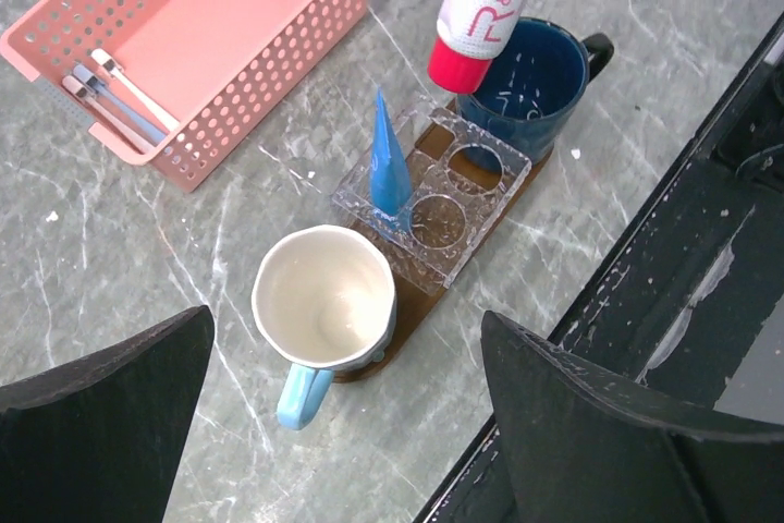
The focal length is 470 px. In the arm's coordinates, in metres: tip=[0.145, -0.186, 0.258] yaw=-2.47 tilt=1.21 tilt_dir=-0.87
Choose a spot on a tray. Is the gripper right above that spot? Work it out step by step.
Tray: pixel (418, 296)
Going straight down, the gripper lands at: (380, 381)
Gap right in the picture ≈ 0.032 m
Gap up in the picture ≈ 0.066 m
Picture right, in the arm's axes = (cos(yaw), sin(yaw)) = (cos(-2.47), sin(-2.47)) = (-0.783, -0.622)
Picture up, in the arm's axes = (-sin(yaw), cos(yaw)) = (0.622, -0.783)
Move = gap right * picture right + gap up * picture up = 0.032 * (-0.783, -0.622) + 0.066 * (0.622, -0.783) = (0.016, -0.072) m
Goal = tip + move = (0.145, -0.186) + (0.016, -0.072) = (0.161, -0.258) m
Distance to move = sqrt(0.016^2 + (-0.072)^2) = 0.074 m
Lined up (within 0.02 m)? 0.074 >= 0.02, so no
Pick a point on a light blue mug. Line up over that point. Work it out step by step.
Light blue mug: pixel (323, 294)
Going straight down, the gripper lands at: (380, 381)
Gap right in the picture ≈ -0.039 m
Gap up in the picture ≈ 0.058 m
Picture right, in the arm's axes = (cos(yaw), sin(yaw)) = (cos(-2.47), sin(-2.47)) = (-0.783, -0.622)
Picture up, in the arm's axes = (-sin(yaw), cos(yaw)) = (0.622, -0.783)
Move = gap right * picture right + gap up * picture up = -0.039 * (-0.783, -0.622) + 0.058 * (0.622, -0.783) = (0.067, -0.021) m
Goal = tip + move = (0.145, -0.186) + (0.067, -0.021) = (0.212, -0.207) m
Distance to move = sqrt(0.067^2 + (-0.021)^2) = 0.070 m
Lined up already (within 0.02 m)? 0.070 >= 0.02, so no
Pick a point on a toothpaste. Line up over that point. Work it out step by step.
Toothpaste: pixel (383, 158)
Going straight down, the gripper lands at: (380, 381)
Gap right in the picture ≈ 0.009 m
Gap up in the picture ≈ 0.112 m
Picture right, in the arm's axes = (cos(yaw), sin(yaw)) = (cos(-2.47), sin(-2.47)) = (-0.783, -0.622)
Picture up, in the arm's axes = (-sin(yaw), cos(yaw)) = (0.622, -0.783)
Move = gap right * picture right + gap up * picture up = 0.009 * (-0.783, -0.622) + 0.112 * (0.622, -0.783) = (0.063, -0.093) m
Goal = tip + move = (0.145, -0.186) + (0.063, -0.093) = (0.208, -0.279) m
Distance to move = sqrt(0.063^2 + (-0.093)^2) = 0.112 m
Lined up already (within 0.02 m)? 0.112 >= 0.02, so no
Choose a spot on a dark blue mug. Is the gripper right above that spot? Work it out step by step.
Dark blue mug: pixel (530, 93)
Going straight down, the gripper lands at: (380, 381)
Gap right in the picture ≈ 0.130 m
Gap up in the picture ≈ 0.234 m
Picture right, in the arm's axes = (cos(yaw), sin(yaw)) = (cos(-2.47), sin(-2.47)) = (-0.783, -0.622)
Picture up, in the arm's axes = (-sin(yaw), cos(yaw)) = (0.622, -0.783)
Move = gap right * picture right + gap up * picture up = 0.130 * (-0.783, -0.622) + 0.234 * (0.622, -0.783) = (0.044, -0.264) m
Goal = tip + move = (0.145, -0.186) + (0.044, -0.264) = (0.189, -0.450) m
Distance to move = sqrt(0.044^2 + (-0.264)^2) = 0.268 m
Lined up (within 0.02 m)? 0.268 >= 0.02, so no
